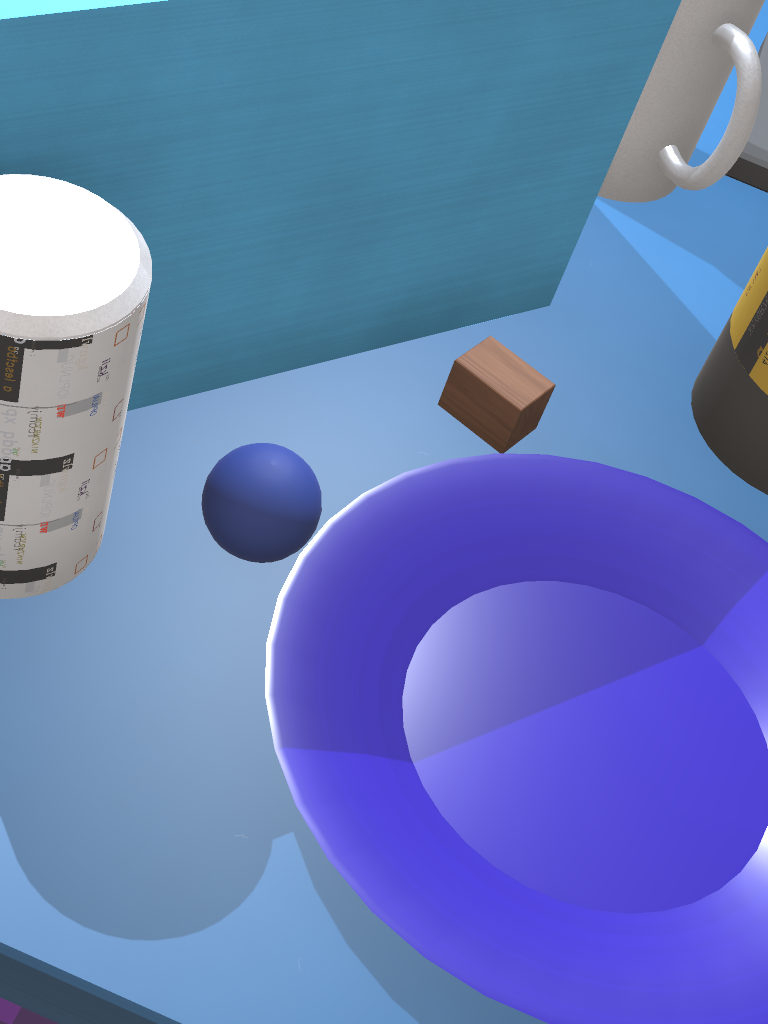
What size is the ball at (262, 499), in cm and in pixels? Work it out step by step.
Physical size: about 3.9 cm
Endpoints: (262, 443), (262, 562)
Size in pixels = 562 - 443 = 119 px
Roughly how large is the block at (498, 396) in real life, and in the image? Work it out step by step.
Physical size: about 4.1 cm
Endpoints: (454, 363), (536, 425)
Size in pixels = sqrt((536 - 454)^2 + (425 - 363)^2) = 103 px
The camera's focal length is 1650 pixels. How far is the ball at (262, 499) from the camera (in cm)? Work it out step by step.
Depth = focal length * physical size / size in pixels = 1650 * 3.9 / 119 = 54.1 cm
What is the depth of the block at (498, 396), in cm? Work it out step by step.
Depth = focal length * physical size / size in pixels = 1650 * 4.1 / 103 = 65.7 cm
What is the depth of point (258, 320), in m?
0.59
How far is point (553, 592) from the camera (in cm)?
57.6
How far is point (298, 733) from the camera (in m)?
0.50
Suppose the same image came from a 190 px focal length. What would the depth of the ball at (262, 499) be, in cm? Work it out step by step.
Depth = focal length * physical size / size in pixels = 190 * 3.9 / 119 = 6.2 cm
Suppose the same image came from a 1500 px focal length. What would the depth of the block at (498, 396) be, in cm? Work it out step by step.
Depth = focal length * physical size / size in pixels = 1500 * 4.1 / 103 = 59.7 cm
